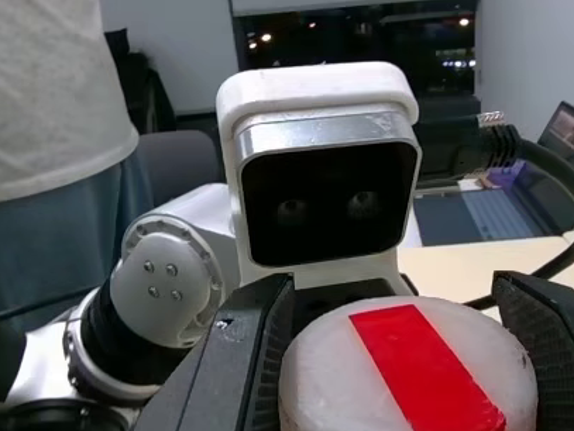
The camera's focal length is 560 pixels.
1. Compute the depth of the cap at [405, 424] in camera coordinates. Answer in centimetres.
6.9 cm
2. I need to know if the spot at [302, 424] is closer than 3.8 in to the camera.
yes
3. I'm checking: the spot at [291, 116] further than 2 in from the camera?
yes
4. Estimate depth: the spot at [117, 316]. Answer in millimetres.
265 mm
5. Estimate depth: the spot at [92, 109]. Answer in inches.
35.9 in
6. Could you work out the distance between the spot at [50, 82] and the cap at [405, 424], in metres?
0.908 m
